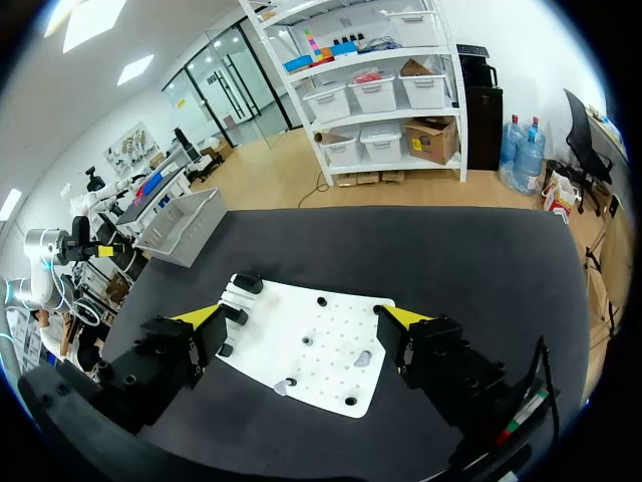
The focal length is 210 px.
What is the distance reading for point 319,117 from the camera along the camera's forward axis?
136.3cm

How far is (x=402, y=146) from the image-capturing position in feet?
4.87

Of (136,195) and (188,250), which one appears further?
(136,195)

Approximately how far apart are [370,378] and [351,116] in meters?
1.47

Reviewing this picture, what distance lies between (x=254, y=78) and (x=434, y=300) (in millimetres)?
3912

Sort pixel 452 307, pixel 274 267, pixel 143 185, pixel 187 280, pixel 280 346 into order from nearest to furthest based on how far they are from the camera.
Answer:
pixel 452 307 → pixel 280 346 → pixel 274 267 → pixel 187 280 → pixel 143 185

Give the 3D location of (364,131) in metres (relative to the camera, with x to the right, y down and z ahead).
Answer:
(0.435, -0.804, 1.478)

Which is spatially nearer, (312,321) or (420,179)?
(312,321)

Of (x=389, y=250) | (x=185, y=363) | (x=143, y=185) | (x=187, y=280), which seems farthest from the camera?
(x=143, y=185)

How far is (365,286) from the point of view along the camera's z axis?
0.939ft

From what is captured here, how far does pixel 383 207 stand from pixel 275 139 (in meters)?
3.55

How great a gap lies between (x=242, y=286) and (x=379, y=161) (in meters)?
1.49

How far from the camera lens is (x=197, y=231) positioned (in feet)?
1.65

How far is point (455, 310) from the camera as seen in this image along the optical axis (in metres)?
0.21

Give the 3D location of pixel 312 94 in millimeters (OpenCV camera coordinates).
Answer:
(26, -968, 1248)

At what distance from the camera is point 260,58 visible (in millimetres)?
2507

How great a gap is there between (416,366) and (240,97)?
432.7cm

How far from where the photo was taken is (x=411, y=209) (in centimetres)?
34.6

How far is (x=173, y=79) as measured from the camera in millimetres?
2944

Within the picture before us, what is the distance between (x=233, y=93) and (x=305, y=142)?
6.446 ft

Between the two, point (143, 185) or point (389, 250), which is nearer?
point (389, 250)

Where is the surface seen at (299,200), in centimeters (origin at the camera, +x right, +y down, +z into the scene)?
(-8.3, -30.4, 188.8)

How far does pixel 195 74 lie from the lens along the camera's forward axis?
290.7 centimetres
